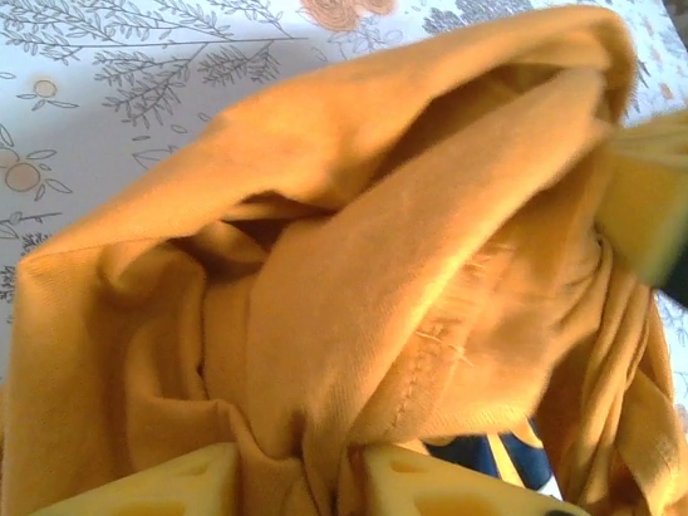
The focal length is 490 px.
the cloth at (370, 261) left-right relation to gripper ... Right
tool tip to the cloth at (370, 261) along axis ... 19 mm
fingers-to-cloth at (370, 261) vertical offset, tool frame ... 34 mm up
